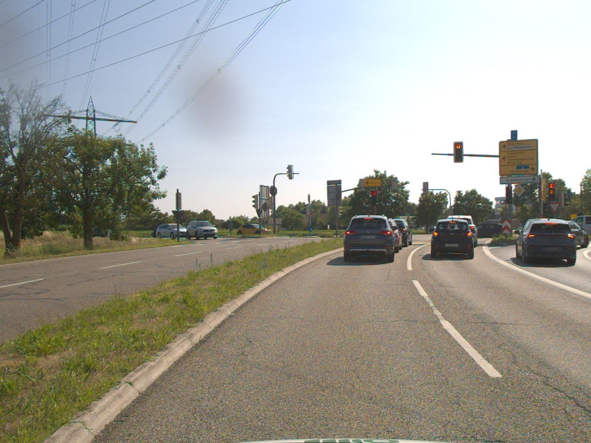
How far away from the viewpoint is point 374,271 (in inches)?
659

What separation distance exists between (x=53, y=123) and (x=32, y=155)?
2.40 m

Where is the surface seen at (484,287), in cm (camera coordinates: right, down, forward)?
(416, 138, 1299)

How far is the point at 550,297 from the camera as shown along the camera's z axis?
11438 millimetres

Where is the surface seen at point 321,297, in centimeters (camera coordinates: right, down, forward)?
(48, 136, 1125)

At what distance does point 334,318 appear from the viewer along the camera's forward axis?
900cm

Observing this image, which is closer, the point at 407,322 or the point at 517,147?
the point at 407,322

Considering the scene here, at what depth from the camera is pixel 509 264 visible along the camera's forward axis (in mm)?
19198

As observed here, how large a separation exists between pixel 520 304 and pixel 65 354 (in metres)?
7.64

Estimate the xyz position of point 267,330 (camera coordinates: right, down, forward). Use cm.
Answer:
(-37, 139, 802)

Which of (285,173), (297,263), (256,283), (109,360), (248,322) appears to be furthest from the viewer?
(285,173)

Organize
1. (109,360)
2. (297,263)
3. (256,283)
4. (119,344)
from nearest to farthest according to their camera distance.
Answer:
(109,360)
(119,344)
(256,283)
(297,263)

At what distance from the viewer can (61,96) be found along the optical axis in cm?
2378

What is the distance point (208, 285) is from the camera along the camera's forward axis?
1144 cm

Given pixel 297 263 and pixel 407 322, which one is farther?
pixel 297 263

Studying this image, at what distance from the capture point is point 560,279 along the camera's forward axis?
14.8 metres

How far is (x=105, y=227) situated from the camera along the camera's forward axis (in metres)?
29.2

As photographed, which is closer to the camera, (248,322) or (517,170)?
(248,322)

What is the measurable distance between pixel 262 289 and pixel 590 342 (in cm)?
667

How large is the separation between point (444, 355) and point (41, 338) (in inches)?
171

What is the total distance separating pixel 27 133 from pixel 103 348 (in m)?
20.3

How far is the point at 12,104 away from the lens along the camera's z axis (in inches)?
871

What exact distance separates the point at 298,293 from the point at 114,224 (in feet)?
64.3
